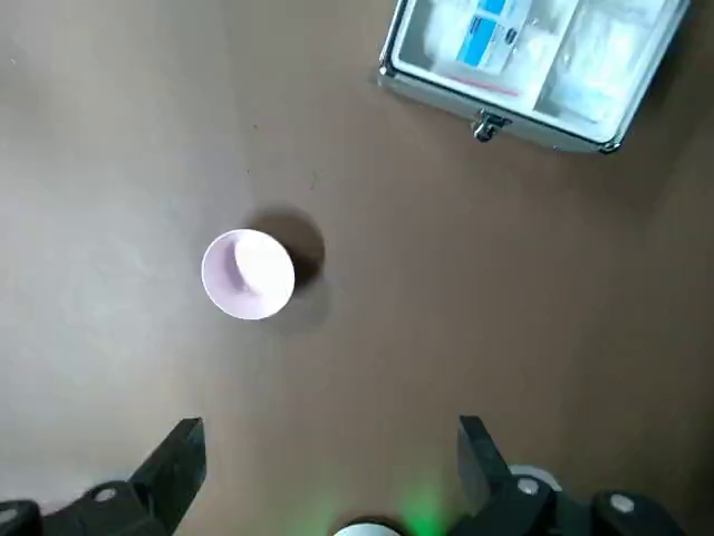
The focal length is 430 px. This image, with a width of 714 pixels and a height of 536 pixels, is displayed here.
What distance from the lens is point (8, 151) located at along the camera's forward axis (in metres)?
0.556

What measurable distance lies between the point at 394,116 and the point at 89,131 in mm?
388

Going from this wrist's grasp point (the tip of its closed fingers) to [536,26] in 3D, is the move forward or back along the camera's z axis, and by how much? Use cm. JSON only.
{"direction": "forward", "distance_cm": 25.5}

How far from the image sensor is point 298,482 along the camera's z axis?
693 millimetres

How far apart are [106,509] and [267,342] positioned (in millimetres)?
543

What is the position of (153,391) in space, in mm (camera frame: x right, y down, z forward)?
(-311, 184, 652)

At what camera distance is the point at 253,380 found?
0.643 metres

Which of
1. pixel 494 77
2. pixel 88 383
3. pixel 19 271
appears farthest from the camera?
pixel 88 383

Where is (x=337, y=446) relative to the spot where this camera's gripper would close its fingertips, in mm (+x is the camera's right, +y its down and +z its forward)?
(-24, 220, 516)

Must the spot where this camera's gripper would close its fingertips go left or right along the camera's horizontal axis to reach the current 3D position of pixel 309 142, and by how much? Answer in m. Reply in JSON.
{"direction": "left", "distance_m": 0.053}

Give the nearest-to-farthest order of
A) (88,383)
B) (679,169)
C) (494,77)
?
(494,77), (679,169), (88,383)

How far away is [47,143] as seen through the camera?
1.813 ft

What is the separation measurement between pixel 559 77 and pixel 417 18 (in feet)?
0.509

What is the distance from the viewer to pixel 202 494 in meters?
0.705

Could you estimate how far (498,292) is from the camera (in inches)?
23.38

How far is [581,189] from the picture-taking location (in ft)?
1.809

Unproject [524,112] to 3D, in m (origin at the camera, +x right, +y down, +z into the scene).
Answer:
(0.164, -0.156, 0.424)

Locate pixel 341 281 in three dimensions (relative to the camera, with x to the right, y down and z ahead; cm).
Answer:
(-2.3, 1.7, 59.7)

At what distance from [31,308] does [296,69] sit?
1.659ft

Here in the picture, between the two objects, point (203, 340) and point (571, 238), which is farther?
point (203, 340)

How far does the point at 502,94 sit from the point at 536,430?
49.2 cm

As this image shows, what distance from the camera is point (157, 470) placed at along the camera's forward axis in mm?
109

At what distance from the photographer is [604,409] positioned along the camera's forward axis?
0.641 m

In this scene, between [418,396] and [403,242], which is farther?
[418,396]

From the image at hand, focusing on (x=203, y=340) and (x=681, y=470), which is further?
(x=681, y=470)

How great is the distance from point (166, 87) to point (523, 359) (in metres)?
0.599

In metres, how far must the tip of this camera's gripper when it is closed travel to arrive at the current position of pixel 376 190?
0.435
